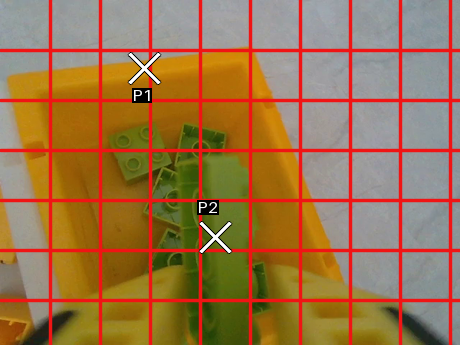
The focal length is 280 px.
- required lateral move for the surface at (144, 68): Left.
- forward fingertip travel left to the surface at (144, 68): 75 mm.
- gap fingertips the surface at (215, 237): 28 mm.
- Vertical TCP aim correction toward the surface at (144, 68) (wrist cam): Up.
